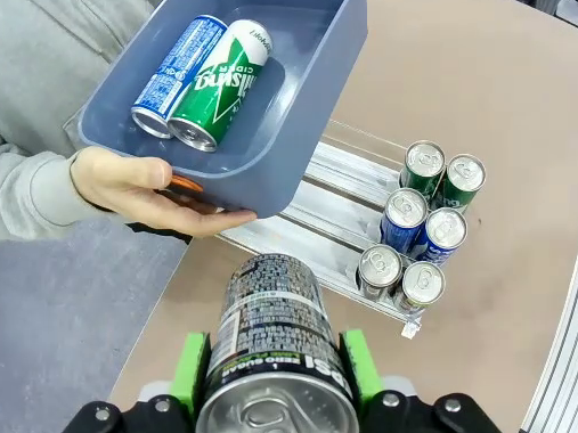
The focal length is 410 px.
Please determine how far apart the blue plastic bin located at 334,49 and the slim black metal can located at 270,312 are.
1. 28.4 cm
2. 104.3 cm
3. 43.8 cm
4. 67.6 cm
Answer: 1.
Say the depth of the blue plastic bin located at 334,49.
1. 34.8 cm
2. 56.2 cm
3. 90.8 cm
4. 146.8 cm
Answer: 1.
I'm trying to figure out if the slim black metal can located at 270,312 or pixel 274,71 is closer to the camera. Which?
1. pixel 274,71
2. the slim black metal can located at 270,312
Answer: 2.
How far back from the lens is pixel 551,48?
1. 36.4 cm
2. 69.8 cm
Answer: 2.
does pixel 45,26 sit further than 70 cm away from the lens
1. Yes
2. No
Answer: 2.
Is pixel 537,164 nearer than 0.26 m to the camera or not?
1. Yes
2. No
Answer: 2.
